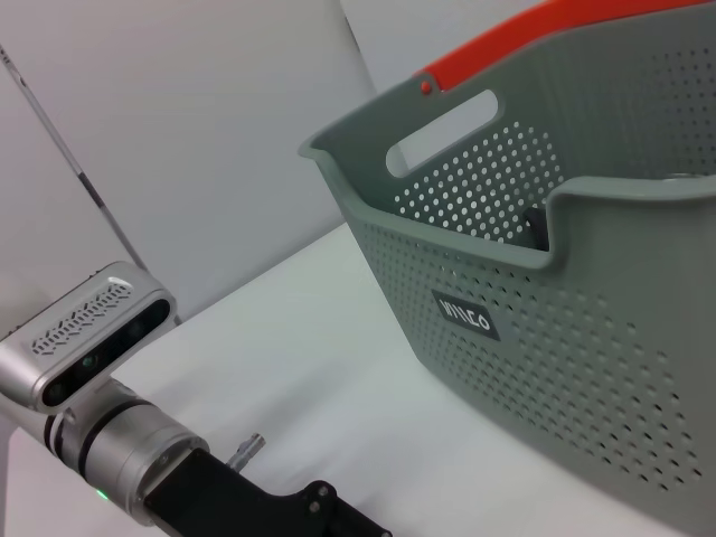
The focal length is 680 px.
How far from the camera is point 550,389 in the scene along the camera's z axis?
33.4cm

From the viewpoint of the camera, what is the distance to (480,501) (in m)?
0.39

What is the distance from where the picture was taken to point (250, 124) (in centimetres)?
85.3

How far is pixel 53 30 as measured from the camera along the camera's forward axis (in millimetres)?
739

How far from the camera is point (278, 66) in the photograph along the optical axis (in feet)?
2.79

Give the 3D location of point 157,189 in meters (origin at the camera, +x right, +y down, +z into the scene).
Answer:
(-0.252, -0.098, 0.826)

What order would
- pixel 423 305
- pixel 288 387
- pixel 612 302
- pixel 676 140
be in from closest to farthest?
1. pixel 612 302
2. pixel 423 305
3. pixel 676 140
4. pixel 288 387

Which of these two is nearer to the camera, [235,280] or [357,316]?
[357,316]

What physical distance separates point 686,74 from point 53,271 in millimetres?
687

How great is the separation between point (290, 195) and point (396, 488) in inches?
21.18

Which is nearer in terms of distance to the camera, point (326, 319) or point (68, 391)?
point (68, 391)

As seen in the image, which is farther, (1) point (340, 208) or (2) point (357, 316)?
(2) point (357, 316)

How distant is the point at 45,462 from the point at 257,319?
0.25 meters

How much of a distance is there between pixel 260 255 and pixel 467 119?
320 mm

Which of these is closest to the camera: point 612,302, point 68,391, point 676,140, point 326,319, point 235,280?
point 612,302

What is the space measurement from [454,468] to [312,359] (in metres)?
0.23

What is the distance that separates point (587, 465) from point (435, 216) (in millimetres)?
251

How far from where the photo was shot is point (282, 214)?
2.954 ft

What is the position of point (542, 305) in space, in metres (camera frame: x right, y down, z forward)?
(0.077, 0.015, 0.295)

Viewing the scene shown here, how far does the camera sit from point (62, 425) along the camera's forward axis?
39.8 centimetres

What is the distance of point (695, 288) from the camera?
0.22 metres

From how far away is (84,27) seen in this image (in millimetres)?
750

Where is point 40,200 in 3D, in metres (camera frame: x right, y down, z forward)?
(-0.368, -0.079, 0.778)
